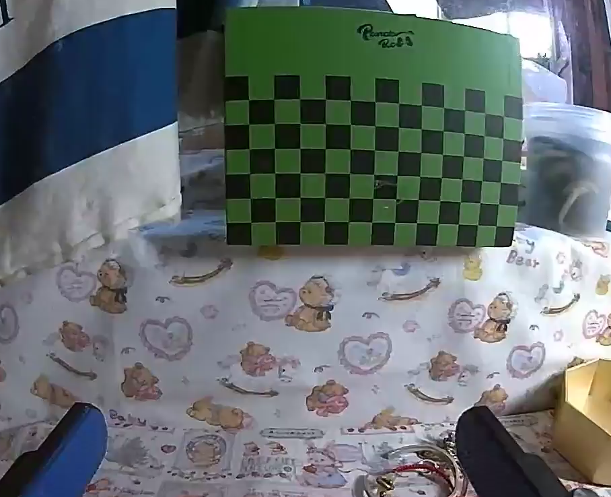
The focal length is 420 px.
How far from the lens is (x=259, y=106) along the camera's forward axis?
206mm

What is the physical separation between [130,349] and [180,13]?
0.229 meters

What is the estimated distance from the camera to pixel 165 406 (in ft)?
0.875

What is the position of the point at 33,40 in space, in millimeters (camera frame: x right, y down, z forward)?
(-135, -111, 158)

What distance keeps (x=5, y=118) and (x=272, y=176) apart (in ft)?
0.494

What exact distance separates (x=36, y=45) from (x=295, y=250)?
0.189 meters

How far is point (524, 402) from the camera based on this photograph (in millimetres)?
287

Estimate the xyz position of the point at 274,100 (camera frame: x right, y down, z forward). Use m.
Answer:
(-0.015, -0.077, 0.205)

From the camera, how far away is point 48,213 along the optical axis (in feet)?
0.593

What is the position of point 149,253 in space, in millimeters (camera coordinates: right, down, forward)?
(-96, 2, 244)

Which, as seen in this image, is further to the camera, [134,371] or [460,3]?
[460,3]

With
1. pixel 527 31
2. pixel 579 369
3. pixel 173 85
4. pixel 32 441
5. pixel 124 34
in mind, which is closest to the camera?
pixel 124 34

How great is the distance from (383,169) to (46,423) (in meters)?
0.306

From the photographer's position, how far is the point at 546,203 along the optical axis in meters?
0.293

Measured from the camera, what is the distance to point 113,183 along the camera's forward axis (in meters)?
0.188

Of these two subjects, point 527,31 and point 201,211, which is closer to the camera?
point 201,211

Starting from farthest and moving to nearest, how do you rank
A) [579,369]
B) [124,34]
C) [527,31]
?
[527,31], [579,369], [124,34]

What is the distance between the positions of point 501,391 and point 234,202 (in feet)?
0.795

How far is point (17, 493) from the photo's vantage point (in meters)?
0.055

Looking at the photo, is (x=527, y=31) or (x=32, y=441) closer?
(x=32, y=441)

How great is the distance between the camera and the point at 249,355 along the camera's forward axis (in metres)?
0.261

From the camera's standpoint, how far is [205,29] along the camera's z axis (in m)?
0.237
